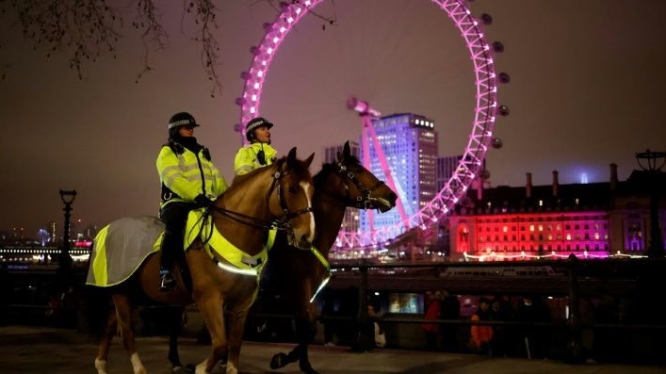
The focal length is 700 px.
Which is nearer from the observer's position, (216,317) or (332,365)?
(216,317)

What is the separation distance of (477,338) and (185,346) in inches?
198

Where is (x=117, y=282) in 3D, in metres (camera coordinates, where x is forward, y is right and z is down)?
(6.72, -2.06, 0.91)

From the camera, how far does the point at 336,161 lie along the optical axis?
757 cm

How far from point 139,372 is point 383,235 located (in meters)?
46.7

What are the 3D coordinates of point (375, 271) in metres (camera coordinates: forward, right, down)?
(71.19, 4.29, 8.58)

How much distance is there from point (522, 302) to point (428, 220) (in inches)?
1379

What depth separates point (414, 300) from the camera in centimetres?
5469

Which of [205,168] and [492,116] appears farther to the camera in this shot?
[492,116]

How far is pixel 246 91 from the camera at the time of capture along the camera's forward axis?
38062 millimetres

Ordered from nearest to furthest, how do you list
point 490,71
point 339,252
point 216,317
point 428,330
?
point 216,317 < point 428,330 < point 490,71 < point 339,252

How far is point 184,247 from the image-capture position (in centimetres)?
612

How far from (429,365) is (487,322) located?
2.70 feet

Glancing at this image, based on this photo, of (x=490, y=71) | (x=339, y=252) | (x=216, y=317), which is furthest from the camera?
(x=339, y=252)

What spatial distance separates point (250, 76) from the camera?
1487 inches

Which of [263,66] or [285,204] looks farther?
[263,66]

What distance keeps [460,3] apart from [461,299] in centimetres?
2432

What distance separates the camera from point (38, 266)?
150 feet

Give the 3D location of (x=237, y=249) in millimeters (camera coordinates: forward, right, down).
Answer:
(5926, -802, 524)

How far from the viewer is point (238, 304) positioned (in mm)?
6125

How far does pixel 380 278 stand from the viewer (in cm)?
5144

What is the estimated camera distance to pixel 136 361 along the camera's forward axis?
21.7ft

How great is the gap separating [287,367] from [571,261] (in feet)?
10.7
